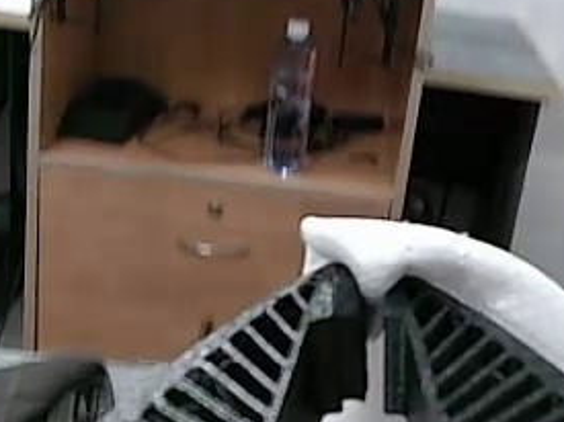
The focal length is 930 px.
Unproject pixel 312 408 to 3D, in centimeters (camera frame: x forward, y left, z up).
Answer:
(11.9, -0.4, -2.4)

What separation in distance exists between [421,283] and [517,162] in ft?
4.891

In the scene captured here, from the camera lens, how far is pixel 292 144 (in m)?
1.358

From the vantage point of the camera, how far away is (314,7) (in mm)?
1414

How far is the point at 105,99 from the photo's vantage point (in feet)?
4.681

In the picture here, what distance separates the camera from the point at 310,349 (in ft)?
0.388

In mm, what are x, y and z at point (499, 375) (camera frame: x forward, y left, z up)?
(101, -24, -18)

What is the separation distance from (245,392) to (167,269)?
4.125 feet

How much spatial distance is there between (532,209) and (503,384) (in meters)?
1.627

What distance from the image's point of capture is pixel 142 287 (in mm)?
1367

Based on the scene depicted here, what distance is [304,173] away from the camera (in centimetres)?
133.6

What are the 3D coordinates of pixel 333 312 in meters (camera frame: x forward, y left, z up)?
(0.120, -0.007, -0.013)

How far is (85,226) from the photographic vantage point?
1337 mm

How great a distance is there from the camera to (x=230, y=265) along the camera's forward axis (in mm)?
1341

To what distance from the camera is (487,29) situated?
5.457 feet
